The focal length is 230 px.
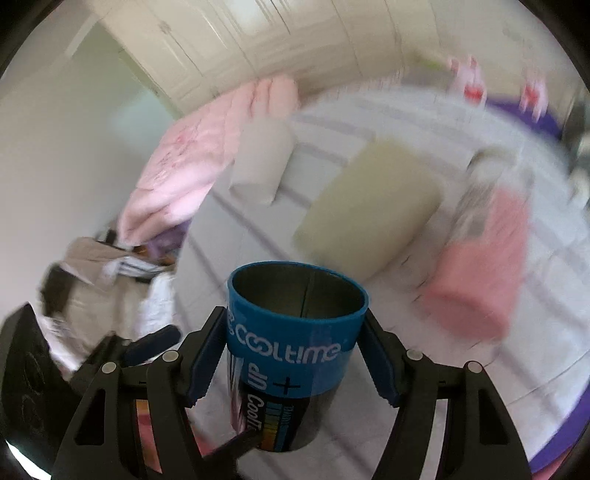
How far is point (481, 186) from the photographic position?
10.9 centimetres

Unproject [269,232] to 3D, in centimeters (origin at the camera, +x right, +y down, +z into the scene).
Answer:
(-2.3, -2.2, 23.9)

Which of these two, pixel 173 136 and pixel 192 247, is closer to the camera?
pixel 192 247

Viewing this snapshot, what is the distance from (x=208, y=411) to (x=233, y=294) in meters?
0.166

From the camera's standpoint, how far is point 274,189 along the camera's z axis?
9.43 inches

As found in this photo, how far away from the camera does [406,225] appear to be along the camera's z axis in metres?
0.137

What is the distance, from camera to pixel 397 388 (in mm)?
60

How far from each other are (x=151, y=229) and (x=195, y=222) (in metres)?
0.852

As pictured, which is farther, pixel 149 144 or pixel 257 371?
pixel 149 144

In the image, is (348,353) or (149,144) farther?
(149,144)

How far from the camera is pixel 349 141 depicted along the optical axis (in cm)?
25.9

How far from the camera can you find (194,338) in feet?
0.273

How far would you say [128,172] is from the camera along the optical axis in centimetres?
225.4

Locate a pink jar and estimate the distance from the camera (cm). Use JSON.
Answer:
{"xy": [482, 273], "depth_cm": 8.5}

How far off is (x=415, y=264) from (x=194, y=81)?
213.6 cm

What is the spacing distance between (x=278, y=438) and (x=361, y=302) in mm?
83

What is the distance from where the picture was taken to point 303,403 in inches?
3.33

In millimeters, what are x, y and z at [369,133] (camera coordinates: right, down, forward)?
(101, -154, 252)
